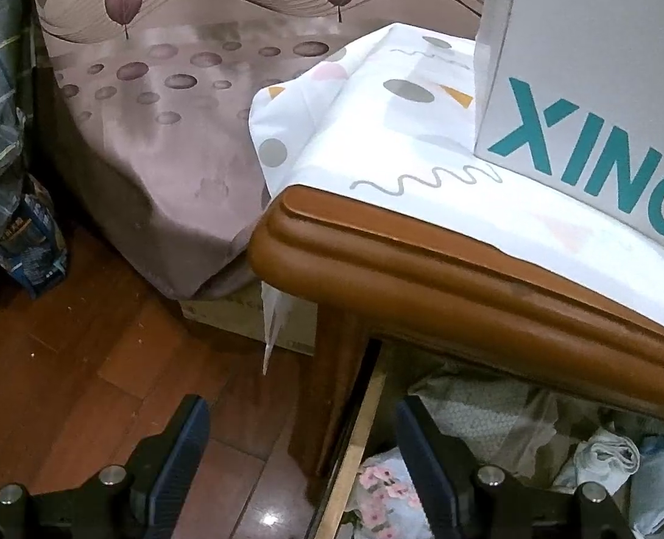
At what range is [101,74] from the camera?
420 mm

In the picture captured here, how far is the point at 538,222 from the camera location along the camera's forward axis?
5.21 inches

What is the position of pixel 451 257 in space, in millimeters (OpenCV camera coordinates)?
(39, -4, 118)

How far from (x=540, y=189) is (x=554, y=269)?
53mm

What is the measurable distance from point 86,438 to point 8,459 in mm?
188

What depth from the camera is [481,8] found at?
35.1cm

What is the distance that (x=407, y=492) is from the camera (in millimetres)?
198

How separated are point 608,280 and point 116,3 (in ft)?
1.967

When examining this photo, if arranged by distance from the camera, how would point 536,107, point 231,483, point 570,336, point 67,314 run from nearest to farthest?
point 570,336
point 536,107
point 231,483
point 67,314

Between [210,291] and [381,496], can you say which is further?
[210,291]

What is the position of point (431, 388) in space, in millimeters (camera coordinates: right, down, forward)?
(86, 99, 298)

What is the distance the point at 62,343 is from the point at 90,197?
0.304 metres

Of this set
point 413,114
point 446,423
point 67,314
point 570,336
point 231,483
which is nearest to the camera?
point 570,336

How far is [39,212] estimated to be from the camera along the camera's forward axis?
592 millimetres

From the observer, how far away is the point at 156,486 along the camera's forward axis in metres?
0.063

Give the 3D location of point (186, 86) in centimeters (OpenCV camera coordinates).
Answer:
(-19.3, -25.8, 44.5)

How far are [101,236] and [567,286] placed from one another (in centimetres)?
95.0

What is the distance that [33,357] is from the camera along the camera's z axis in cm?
56.5

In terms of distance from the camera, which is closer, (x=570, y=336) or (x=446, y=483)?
(x=446, y=483)

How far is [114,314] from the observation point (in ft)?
2.157

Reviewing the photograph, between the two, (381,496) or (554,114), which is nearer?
(554,114)

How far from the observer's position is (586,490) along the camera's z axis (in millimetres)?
63

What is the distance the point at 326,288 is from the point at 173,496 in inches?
3.19
